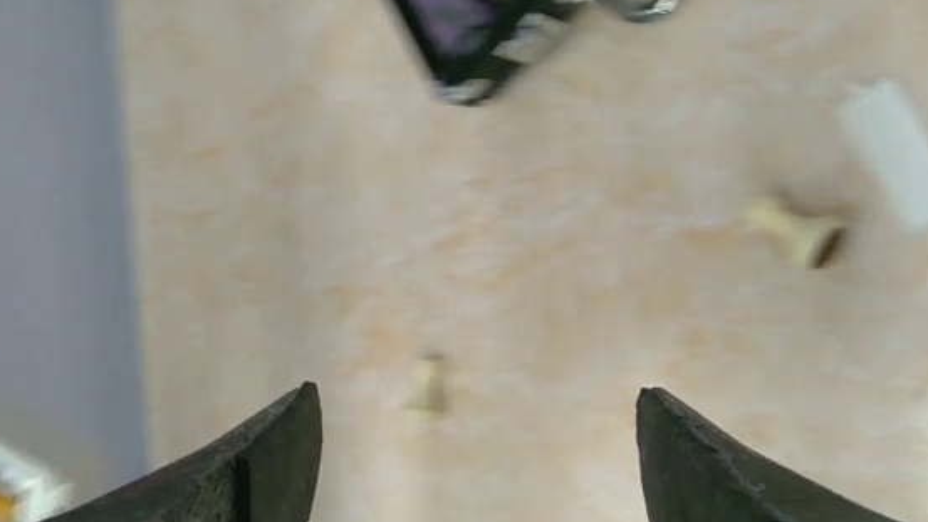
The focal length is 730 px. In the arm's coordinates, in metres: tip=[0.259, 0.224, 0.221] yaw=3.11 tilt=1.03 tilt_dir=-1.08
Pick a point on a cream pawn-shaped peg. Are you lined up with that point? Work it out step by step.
Cream pawn-shaped peg: pixel (809, 235)
Spot straight below the gripper: (799, 339)
Gap right in the picture ≈ 0.009 m
Gap up in the picture ≈ 0.044 m
Picture right, in the arm's axes = (cos(yaw), sin(yaw)) = (cos(3.11), sin(3.11)) = (-1.000, 0.032)
Picture up, in the arm's axes = (-sin(yaw), cos(yaw)) = (-0.032, -1.000)
Move = gap right · picture right + gap up · picture up = 0.009 · (-1.000, 0.032) + 0.044 · (-0.032, -1.000) = (-0.010, -0.044) m
Goal = tip + move = (0.259, 0.224) + (-0.010, -0.044) = (0.249, 0.180) m
Length of the move = √((-0.010)² + (-0.044)²) = 0.045 m
Lined up (within 0.02 m)? 0.045 ≥ 0.02, so no
